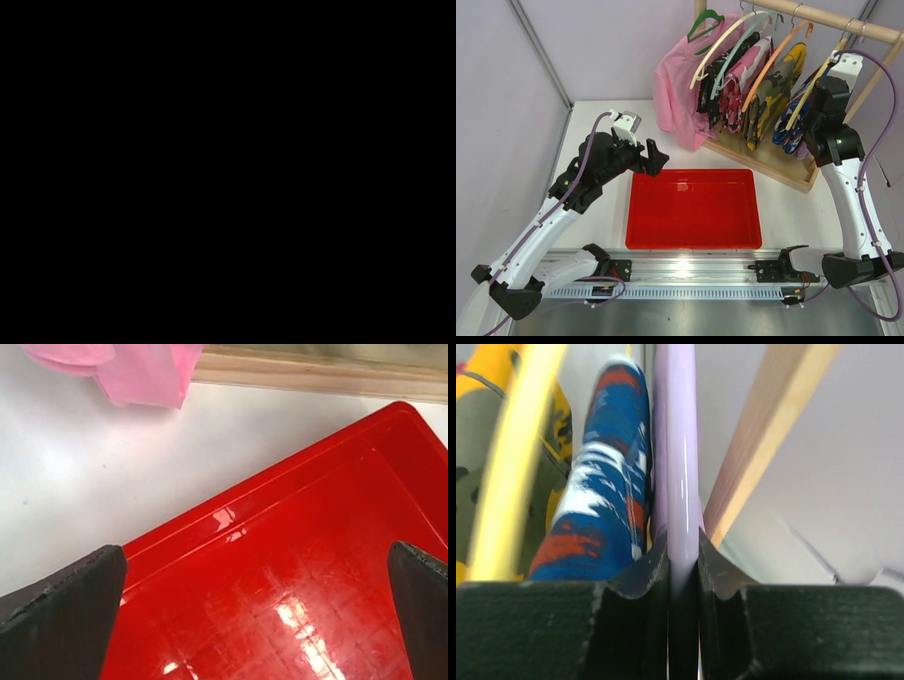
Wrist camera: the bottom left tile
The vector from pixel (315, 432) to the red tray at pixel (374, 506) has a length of 11.3 centimetres.
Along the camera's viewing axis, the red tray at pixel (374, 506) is 52.0 centimetres out.
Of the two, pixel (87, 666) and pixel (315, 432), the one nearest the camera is pixel (87, 666).
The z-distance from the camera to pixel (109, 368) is 39.5 centimetres.
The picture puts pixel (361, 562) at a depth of 49.3 centimetres.
